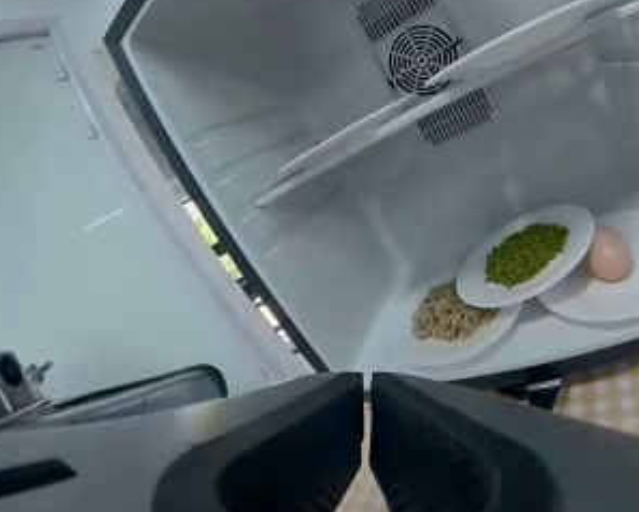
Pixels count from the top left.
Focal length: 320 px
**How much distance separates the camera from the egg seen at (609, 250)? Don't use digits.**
twenty-one centimetres

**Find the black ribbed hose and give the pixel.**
black ribbed hose not visible

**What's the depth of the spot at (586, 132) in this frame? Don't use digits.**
twenty-seven centimetres

